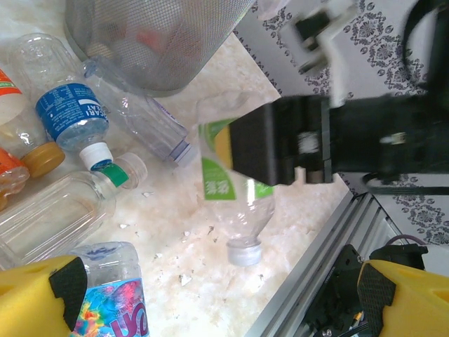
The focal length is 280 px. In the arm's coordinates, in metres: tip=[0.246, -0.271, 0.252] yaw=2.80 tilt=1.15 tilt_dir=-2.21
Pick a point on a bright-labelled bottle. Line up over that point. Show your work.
Bright-labelled bottle: at (71, 112)
Spot straight below the gripper: (101, 318)
Offset right in the picture ≈ -0.073 m
Offset up in the picture ≈ 0.185 m
Picture right, in the arm's axes = (cos(yaw), sin(yaw)) = (cos(2.80), sin(2.80)) = (-0.942, 0.335)
Picture up, in the arm's axes = (-sin(yaw), cos(yaw)) = (-0.335, -0.942)
Move = offset right * picture right + offset up * picture up = -0.073 * (-0.942, 0.335) + 0.185 * (-0.335, -0.942) = (0.007, -0.199) m
Target = tip + move = (0.246, -0.271) + (0.007, -0.199) = (0.253, -0.470) m
Distance to move = sqrt(0.007^2 + (-0.199)^2) = 0.199 m
Lined up to begin with (within 0.02 m)? 0.199 >= 0.02, so no
